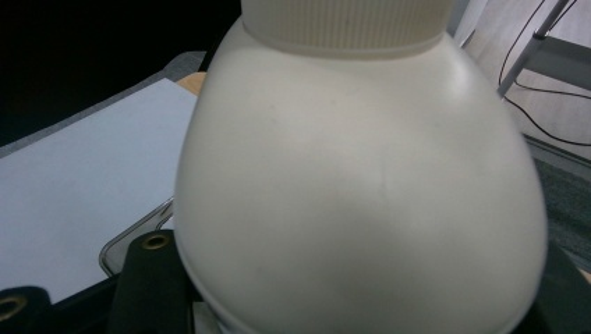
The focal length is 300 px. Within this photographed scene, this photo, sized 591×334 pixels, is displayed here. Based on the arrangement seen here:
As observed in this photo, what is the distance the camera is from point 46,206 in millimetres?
290

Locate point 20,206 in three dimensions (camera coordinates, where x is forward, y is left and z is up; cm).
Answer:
(28.9, 26.4, -3.9)

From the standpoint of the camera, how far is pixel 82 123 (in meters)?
0.367

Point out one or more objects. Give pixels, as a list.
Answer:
- cream bottle (356, 195)

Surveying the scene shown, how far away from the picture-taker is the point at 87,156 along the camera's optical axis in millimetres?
333

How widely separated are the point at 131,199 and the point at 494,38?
2.334m

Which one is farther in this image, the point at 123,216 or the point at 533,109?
the point at 533,109

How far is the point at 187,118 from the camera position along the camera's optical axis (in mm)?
383

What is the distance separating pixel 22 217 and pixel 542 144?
1705 mm

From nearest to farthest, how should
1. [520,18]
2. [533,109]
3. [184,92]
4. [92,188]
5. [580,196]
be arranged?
[92,188], [184,92], [580,196], [533,109], [520,18]

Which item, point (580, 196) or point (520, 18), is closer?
point (580, 196)

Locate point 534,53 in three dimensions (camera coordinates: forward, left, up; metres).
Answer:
(1.201, -0.957, 0.453)

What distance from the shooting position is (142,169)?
0.326 meters

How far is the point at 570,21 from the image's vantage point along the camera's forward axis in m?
1.985

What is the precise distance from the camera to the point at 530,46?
1186 millimetres

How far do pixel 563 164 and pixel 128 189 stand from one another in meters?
1.587

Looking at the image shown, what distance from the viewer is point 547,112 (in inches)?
57.79

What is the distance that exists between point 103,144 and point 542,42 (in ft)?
4.929
